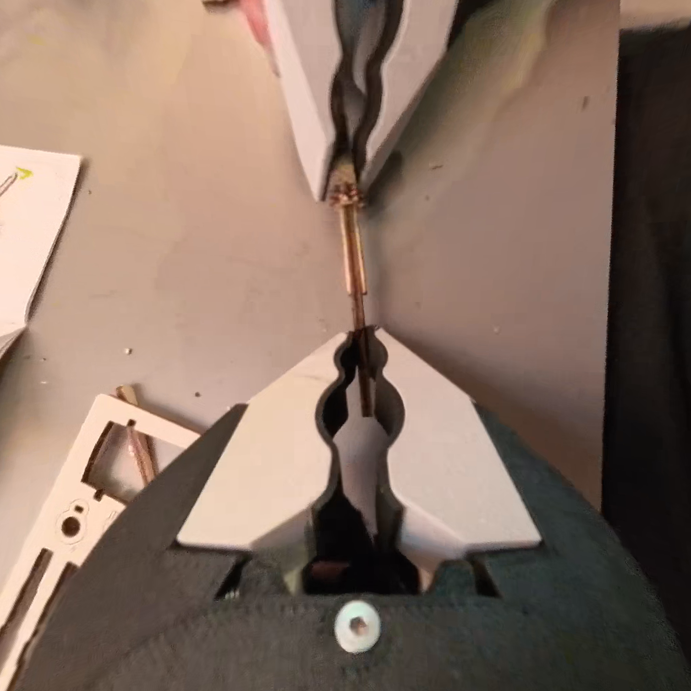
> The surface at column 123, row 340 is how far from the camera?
Around 0.174m.
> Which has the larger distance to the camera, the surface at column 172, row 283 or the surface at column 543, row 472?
The surface at column 172, row 283.
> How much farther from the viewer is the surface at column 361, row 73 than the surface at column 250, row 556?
Around 0.119m.
